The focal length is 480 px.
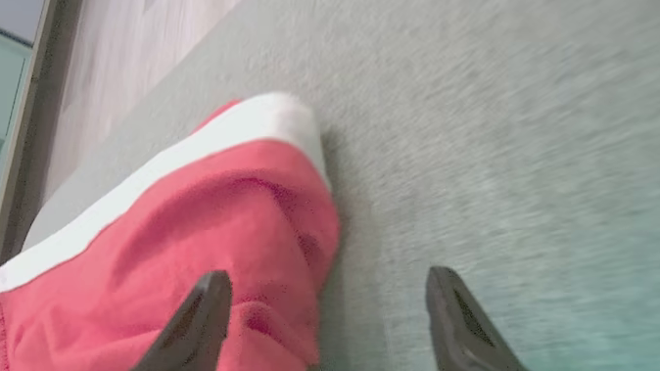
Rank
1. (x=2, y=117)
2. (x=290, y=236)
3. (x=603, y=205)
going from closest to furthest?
(x=603, y=205) → (x=290, y=236) → (x=2, y=117)

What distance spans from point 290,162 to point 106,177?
273 millimetres

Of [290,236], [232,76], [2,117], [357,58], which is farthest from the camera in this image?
[2,117]

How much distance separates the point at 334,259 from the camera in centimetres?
15.4

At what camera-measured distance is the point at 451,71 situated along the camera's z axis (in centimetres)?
14.7

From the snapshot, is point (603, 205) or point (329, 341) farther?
point (329, 341)

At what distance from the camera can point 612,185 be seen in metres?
0.10

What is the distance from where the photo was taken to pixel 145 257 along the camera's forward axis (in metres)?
0.14

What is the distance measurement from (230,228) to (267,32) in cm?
14.1

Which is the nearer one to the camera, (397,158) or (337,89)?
(397,158)

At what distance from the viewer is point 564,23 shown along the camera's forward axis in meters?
0.13

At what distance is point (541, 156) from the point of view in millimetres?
118

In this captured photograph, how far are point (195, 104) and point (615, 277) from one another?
0.785 feet

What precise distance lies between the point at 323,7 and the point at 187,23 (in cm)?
127.6

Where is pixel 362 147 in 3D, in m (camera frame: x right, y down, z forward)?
(0.011, -0.012, 0.162)

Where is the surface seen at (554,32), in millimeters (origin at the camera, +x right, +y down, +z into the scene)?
(57, -38, 128)

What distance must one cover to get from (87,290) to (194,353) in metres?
0.09

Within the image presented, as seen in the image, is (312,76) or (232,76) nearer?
(312,76)

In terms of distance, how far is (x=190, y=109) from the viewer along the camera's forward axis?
285 millimetres

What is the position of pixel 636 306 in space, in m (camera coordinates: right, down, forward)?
(0.061, 0.024, 0.093)

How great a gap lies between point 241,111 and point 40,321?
102 mm

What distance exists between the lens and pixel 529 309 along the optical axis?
0.352ft

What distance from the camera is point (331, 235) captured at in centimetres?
14.8
